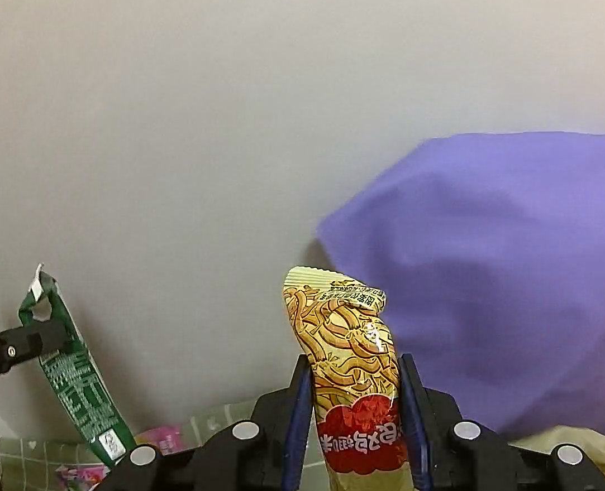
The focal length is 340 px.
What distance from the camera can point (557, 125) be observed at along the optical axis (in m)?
0.26

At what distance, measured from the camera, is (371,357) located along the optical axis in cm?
10.2

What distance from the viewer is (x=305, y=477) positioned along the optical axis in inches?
10.78

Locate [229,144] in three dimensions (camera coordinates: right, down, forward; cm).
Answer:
(-5.7, -7.8, 25.6)

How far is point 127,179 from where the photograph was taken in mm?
256

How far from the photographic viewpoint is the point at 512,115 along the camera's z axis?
258 millimetres

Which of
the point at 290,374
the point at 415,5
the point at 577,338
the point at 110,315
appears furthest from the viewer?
the point at 290,374

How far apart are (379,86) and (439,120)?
5.9 cm

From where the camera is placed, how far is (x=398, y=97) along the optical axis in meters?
0.25

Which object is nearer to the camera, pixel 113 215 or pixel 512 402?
pixel 512 402

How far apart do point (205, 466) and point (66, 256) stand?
296 mm

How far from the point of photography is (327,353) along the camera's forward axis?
106 millimetres

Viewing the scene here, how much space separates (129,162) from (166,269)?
9.9 cm

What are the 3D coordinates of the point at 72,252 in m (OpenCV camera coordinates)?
(-0.219, 0.000, 0.274)

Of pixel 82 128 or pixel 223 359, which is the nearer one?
pixel 82 128

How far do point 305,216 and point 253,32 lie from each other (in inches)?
6.16

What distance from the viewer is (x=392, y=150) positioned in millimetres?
267

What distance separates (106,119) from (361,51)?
0.21 metres

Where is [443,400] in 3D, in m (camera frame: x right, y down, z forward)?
(0.040, 0.045, 0.087)

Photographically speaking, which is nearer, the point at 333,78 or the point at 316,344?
the point at 316,344

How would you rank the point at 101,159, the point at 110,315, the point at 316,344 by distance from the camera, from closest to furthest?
1. the point at 316,344
2. the point at 101,159
3. the point at 110,315

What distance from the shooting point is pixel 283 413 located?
0.281 feet

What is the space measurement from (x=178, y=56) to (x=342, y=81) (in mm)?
128
